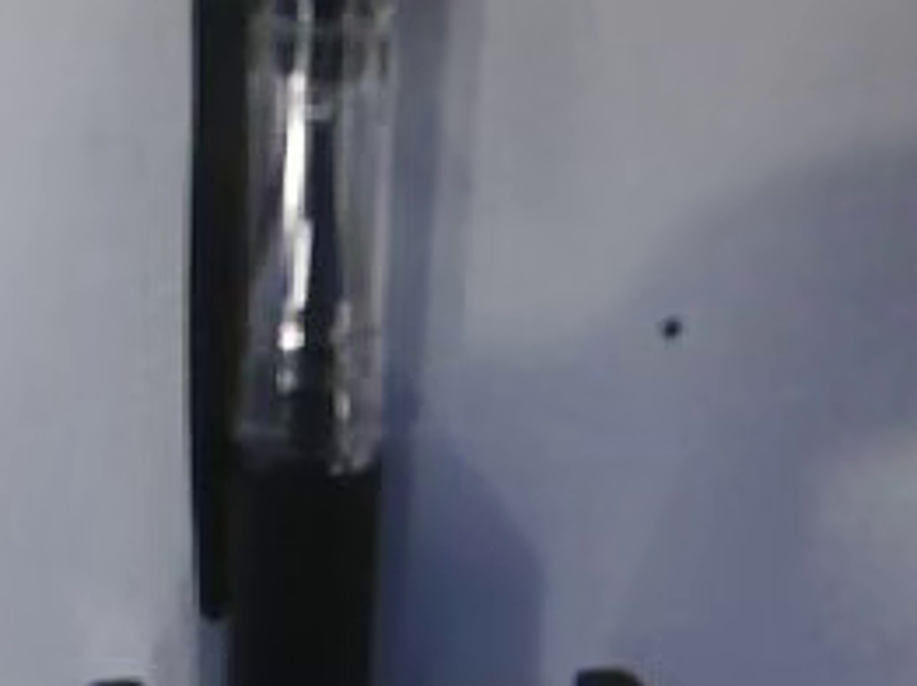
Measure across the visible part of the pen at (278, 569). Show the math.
Physical size: about 1.2 cm
Edges: (201, 567), (376, 572)
Apparent size = sqrt((376 - 201)^2 + (572 - 567)^2) = 175 px
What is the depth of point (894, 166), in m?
0.11
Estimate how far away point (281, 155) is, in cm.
10.6
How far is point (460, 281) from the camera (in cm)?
11.5
